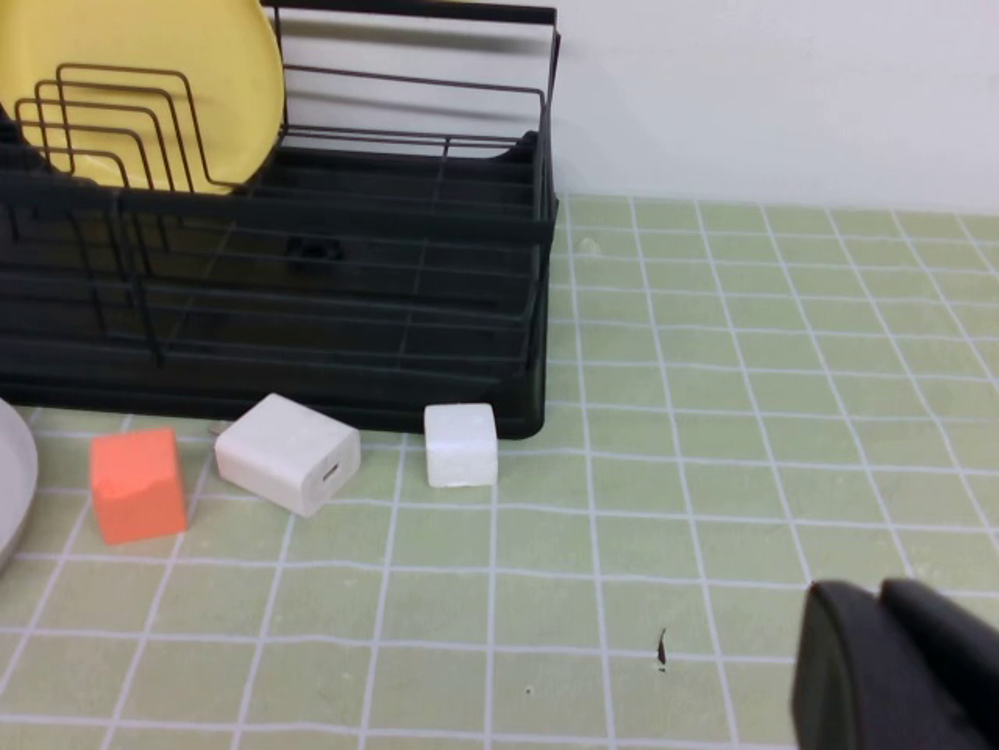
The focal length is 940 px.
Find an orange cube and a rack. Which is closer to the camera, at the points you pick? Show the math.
Orange cube: at (136, 483), depth ≈ 42.7 cm
Rack: at (366, 282), depth ≈ 60.3 cm
Comparison: 42.7 < 60.3
Closer: orange cube
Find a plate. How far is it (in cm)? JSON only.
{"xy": [220, 42], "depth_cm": 58.8}
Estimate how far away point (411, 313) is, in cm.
57.0
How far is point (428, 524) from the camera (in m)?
0.469
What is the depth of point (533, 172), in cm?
71.3
